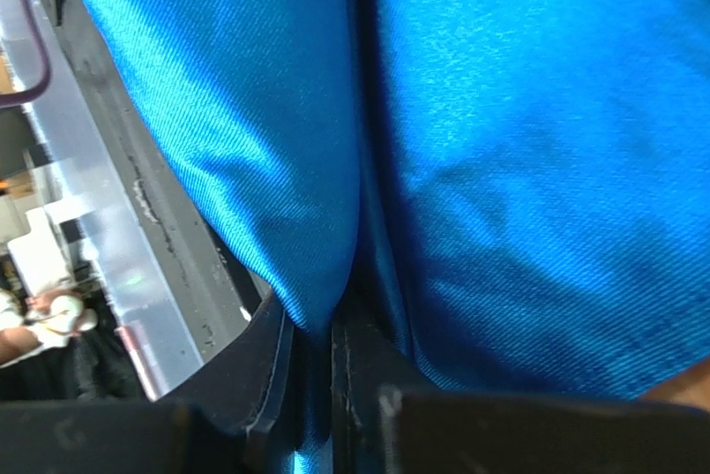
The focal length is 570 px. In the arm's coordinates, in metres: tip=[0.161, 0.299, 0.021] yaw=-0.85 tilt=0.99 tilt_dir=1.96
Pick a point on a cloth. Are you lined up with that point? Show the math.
Cloth: pixel (577, 154)
Spot straight below the gripper: (333, 284)
Error right in the image: about 0.056 m
Error up in the image: about 0.062 m
Image right, in the arm's axes = (cos(yaw), sin(yaw)) = (cos(-0.85), sin(-0.85)) = (0.660, -0.751)
Image up, in the arm's axes = (-sin(yaw), cos(yaw)) = (0.751, 0.660)
Move = error right * image right + error up * image up = 0.056 * (0.660, -0.751) + 0.062 * (0.751, 0.660) = (0.084, -0.001) m
New position = tip + move = (0.161, 0.299) + (0.084, -0.001) = (0.245, 0.298) m
Distance to move = sqrt(0.084^2 + (-0.001)^2) = 0.084 m
Lined up (within 0.02 m)? 0.084 >= 0.02, so no
